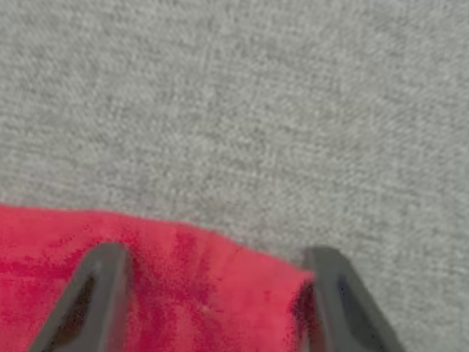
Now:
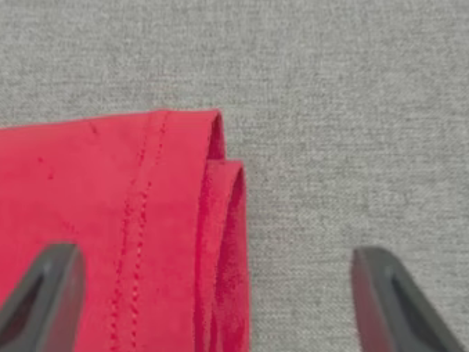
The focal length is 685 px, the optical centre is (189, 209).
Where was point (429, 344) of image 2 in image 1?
on the gripper
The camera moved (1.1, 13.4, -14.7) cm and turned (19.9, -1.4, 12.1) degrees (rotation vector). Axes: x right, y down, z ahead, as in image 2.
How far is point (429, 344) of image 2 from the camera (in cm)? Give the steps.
In image 1: it moves with the camera, so can't triangulate
Estimated depth ≈ 8.4 cm
